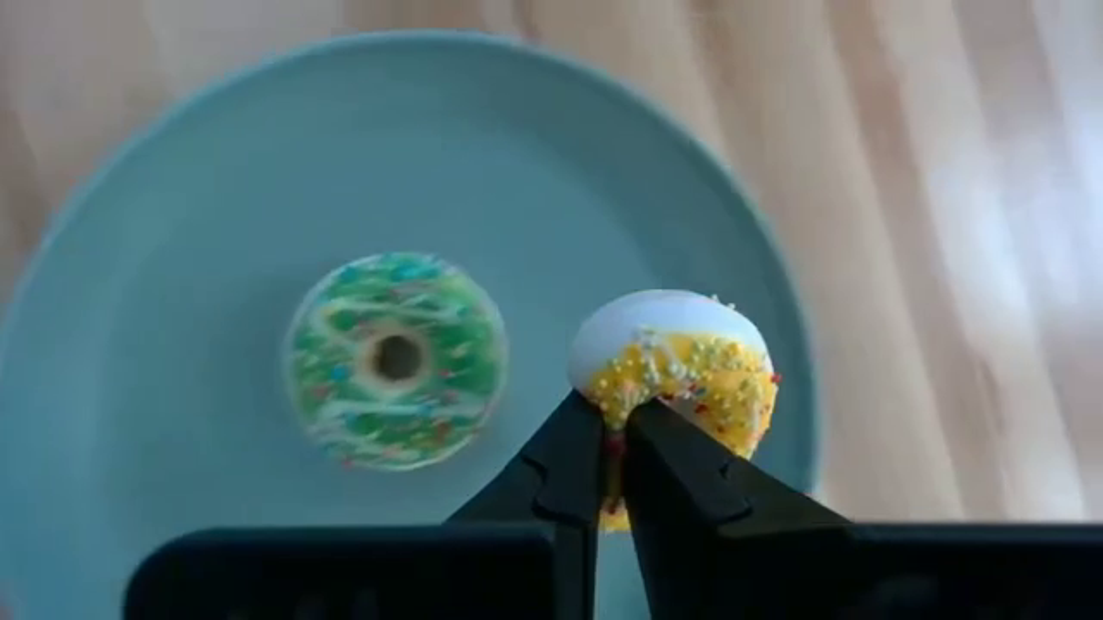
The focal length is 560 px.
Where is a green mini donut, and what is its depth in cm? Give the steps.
Pixel: (397, 336)
Edge pixels: (286, 361), (505, 361)
Apparent size = 505 − 286 = 219 px
Physical size ≈ 5.1 cm
Depth = focal length × physical size ÷ apparent size = 560 × 5.1 ÷ 219 = 13.0 cm
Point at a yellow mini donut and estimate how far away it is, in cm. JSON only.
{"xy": [667, 345], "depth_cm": 9.7}
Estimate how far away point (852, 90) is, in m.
0.172
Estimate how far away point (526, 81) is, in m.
0.143
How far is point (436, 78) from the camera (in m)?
0.138
